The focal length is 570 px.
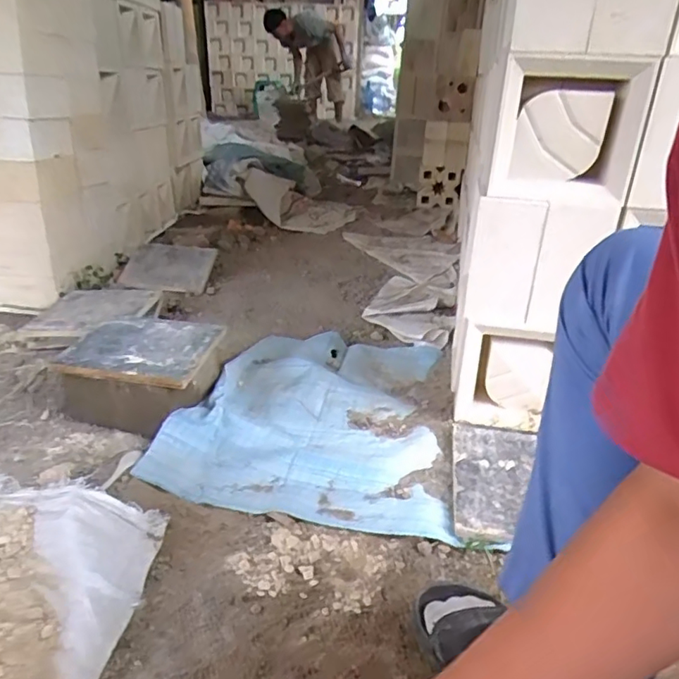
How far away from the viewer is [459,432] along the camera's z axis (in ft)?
3.284

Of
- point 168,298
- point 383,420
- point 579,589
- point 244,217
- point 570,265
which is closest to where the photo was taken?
point 579,589

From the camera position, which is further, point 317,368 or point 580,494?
point 317,368

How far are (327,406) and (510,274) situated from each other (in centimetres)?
42.3

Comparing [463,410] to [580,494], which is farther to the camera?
[463,410]

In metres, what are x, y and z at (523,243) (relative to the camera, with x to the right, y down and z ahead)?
(0.297, -0.155, 0.911)

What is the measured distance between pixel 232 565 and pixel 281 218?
6.687 ft

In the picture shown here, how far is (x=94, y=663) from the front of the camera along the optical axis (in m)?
0.595

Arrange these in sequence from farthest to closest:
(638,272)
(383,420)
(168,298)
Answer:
1. (168,298)
2. (383,420)
3. (638,272)

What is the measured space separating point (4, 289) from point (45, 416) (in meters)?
0.575

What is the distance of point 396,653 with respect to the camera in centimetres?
64.1

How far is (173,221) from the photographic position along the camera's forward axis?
7.702 feet

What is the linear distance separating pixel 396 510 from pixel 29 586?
48.8cm

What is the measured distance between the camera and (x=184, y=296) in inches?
64.36

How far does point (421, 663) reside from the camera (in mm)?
629

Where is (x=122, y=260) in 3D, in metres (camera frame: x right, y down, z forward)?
(-0.690, -0.250, 1.806)

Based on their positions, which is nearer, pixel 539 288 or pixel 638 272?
pixel 638 272

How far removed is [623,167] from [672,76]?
0.132 meters

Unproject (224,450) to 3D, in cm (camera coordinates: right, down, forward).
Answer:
(-19.2, 18.5, 94.8)

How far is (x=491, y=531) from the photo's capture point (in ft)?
2.624

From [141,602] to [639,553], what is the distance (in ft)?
1.892

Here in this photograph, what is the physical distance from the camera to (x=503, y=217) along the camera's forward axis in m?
0.899

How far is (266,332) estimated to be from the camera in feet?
4.774
